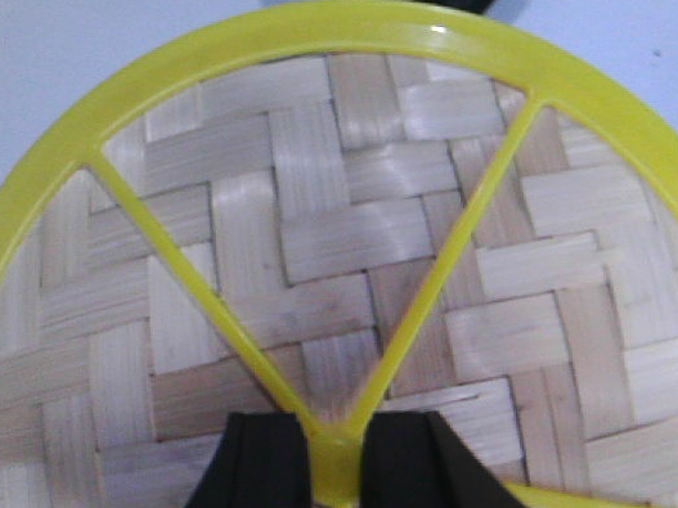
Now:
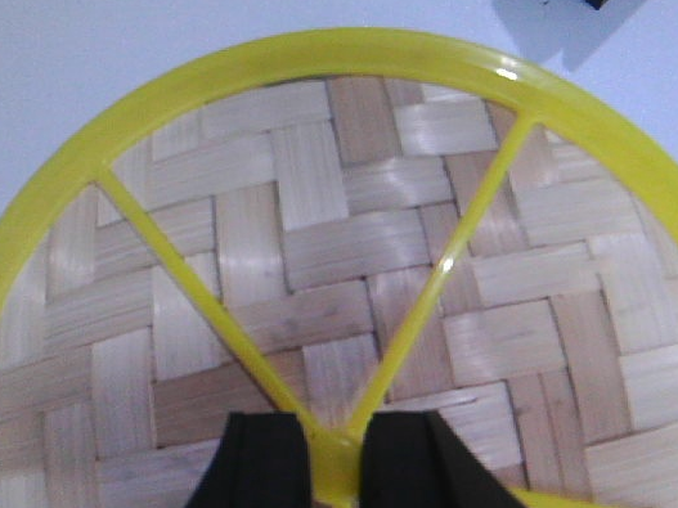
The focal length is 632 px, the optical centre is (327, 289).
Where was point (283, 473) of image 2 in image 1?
on the gripper
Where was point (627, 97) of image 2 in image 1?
hidden
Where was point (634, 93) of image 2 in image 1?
hidden
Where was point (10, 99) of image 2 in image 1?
out of view
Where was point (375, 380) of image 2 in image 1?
moved
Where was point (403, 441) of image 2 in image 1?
on the gripper
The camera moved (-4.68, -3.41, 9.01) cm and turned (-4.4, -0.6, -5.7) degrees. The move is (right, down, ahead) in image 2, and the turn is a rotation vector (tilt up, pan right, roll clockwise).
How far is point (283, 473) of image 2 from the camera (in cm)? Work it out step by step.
Same point in image 1: it moves with the camera, so can't triangulate
Depth: about 9.4 cm
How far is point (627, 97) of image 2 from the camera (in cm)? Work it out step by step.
Same point in image 1: hidden, so can't triangulate
Depth: about 35.2 cm
